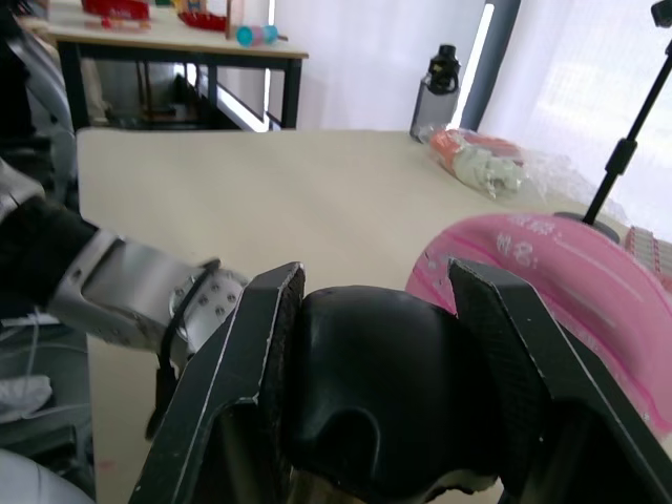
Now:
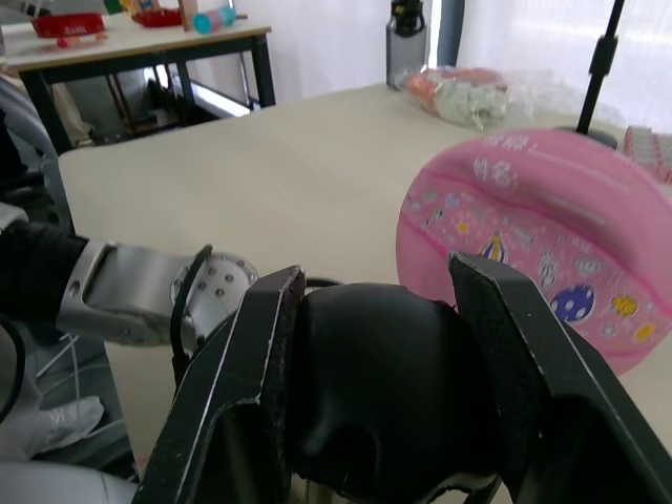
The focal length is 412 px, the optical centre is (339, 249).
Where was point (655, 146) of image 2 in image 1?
[654, 251]
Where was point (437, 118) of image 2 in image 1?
[452, 177]
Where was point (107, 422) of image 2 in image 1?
[52, 406]
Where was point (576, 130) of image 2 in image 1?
[584, 220]
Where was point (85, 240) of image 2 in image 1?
[95, 228]
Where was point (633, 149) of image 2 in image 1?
[634, 249]
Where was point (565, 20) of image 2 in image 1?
[588, 114]
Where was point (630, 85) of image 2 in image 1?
[638, 187]
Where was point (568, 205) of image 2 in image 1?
[583, 299]
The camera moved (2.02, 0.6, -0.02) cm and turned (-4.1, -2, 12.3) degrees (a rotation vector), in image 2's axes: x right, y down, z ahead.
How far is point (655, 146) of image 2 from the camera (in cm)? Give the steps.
In image 1: (654, 251)
Lens distortion: small
Corrected for the turn = (654, 251) rotated by (4.1, 2, -12.3) degrees = (670, 150)
Disparity in x = 670 - 655 = 15 px
Pixels from centre = 670 - 339 = 331 px
Depth = (focal length * move right - pixels from centre * move ahead) / disparity = (412 * 2.02 - 331 * (-0.02)) / 15 = (832.24 - (-6.62)) / 15 = 838.86 / 15 = 55.9 cm
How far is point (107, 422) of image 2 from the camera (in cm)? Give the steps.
In image 1: (52, 406)
Lens distortion: too large to triangulate
Estimated depth ~ 100.9 cm
